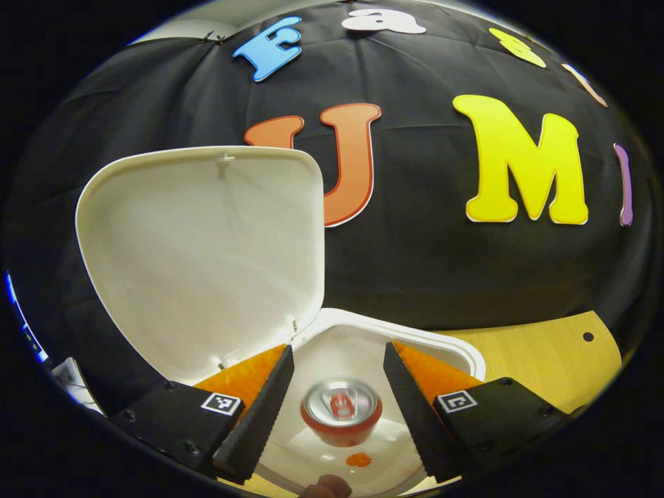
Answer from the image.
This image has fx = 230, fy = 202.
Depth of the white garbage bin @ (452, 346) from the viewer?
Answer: 154 millimetres.
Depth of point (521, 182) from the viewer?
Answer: 284 millimetres.
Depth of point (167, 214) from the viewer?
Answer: 97 millimetres.
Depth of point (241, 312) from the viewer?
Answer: 156 millimetres.
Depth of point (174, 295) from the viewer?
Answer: 112 millimetres.
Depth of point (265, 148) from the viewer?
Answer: 134 millimetres.
